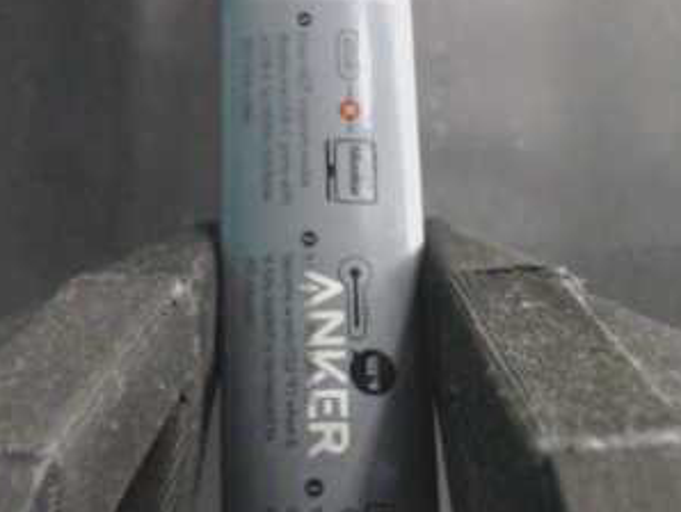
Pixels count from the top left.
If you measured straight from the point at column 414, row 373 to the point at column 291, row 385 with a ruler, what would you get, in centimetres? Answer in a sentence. Going straight from the point at column 414, row 373 to the point at column 291, row 385 covers 1.3 centimeters.
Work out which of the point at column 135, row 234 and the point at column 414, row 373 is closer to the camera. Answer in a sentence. Looking at the point at column 135, row 234 and the point at column 414, row 373, what sits nearer the lens is the point at column 414, row 373.
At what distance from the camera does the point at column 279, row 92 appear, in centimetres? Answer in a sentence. The distance between the lens and the point at column 279, row 92 is 15.1 centimeters.
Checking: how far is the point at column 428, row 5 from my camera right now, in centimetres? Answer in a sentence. From where the picture was taken, the point at column 428, row 5 is about 24.9 centimeters away.
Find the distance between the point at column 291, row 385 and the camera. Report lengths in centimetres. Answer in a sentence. The camera sees the point at column 291, row 385 at a depth of 14.5 centimeters.
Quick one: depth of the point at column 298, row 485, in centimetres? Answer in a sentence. Looking through the camera, the point at column 298, row 485 is about 14.3 centimeters away.
